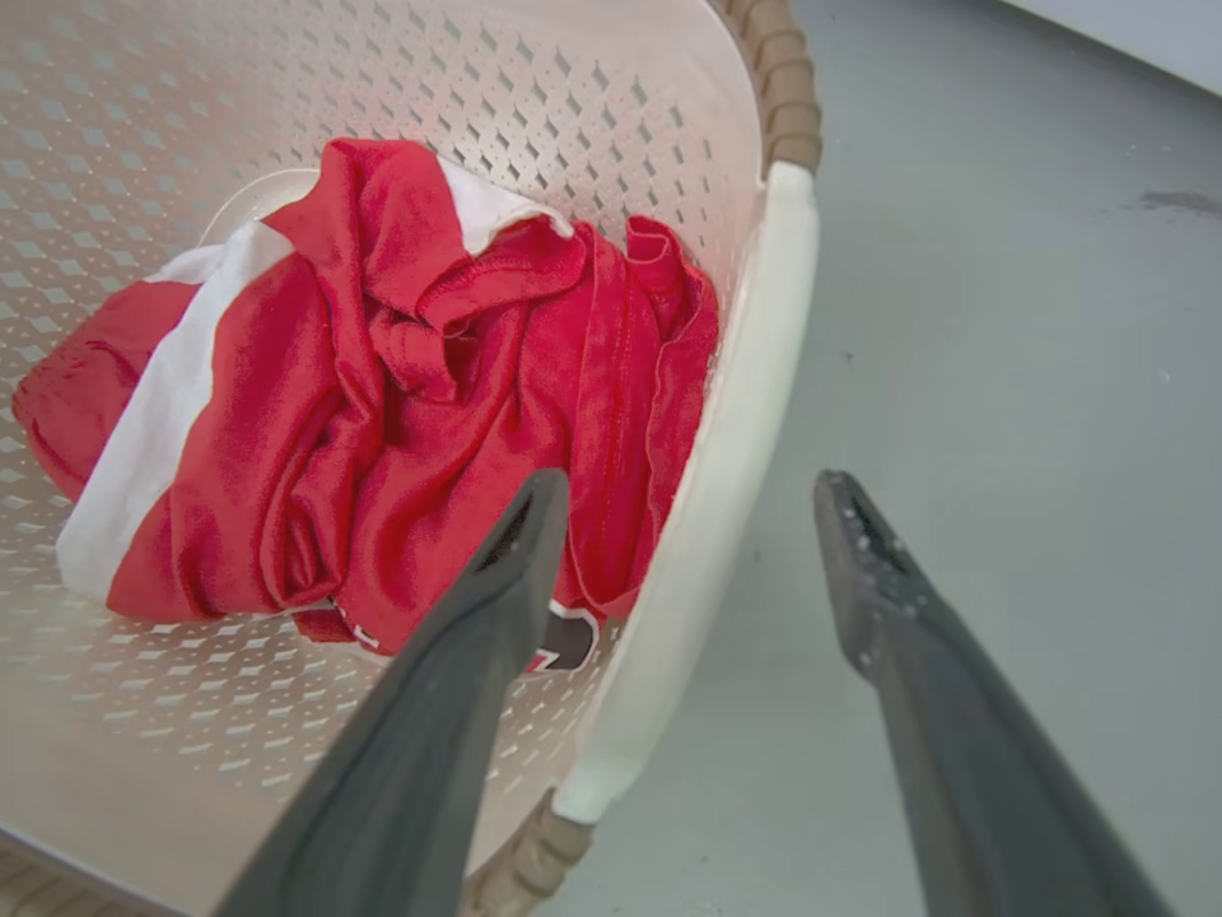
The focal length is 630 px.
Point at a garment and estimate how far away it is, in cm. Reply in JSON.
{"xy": [294, 415], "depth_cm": 20.9}
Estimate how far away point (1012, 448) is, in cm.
27.3
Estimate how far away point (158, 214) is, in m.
0.276
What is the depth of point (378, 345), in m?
0.223
